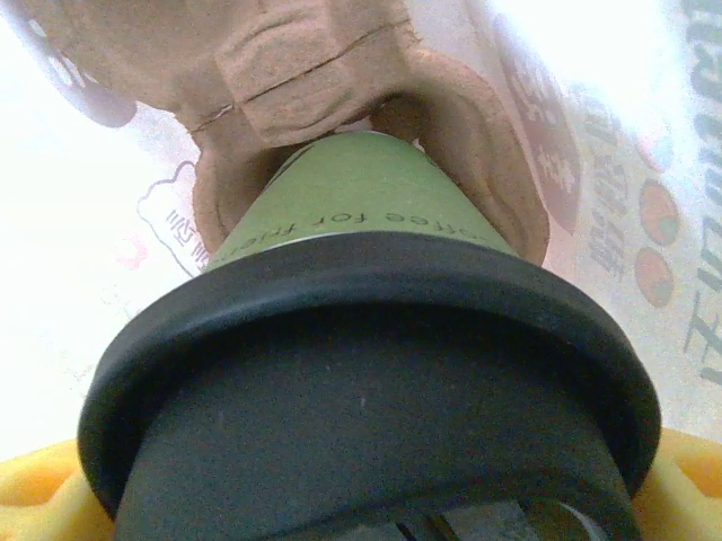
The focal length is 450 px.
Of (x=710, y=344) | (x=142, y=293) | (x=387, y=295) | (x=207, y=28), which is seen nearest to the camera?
(x=387, y=295)

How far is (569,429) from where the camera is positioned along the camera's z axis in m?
0.056

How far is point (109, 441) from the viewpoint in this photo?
0.065 m

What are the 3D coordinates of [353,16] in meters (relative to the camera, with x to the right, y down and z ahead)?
(-0.002, -0.071, 0.122)

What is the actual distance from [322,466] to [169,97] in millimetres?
125

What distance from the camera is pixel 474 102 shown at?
12.6 cm

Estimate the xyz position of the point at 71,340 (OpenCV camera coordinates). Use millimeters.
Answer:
(-147, 33, 224)

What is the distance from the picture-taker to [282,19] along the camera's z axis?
122mm

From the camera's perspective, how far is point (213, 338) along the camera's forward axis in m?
0.059

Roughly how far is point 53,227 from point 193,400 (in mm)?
187

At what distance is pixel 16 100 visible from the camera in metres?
0.173

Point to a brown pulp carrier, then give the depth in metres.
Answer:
[304,69], 0.128 metres

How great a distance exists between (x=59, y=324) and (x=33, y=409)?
5.8 centimetres

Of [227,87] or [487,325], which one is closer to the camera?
[487,325]

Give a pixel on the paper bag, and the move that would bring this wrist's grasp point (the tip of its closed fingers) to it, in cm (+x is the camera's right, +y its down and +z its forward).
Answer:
[587, 135], offset (9.4, -9.4, 9.5)

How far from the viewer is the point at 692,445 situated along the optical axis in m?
0.072

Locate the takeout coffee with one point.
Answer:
(361, 213)

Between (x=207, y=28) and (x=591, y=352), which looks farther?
(x=207, y=28)

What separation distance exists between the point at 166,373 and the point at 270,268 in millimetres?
21

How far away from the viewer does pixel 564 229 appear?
21.1cm
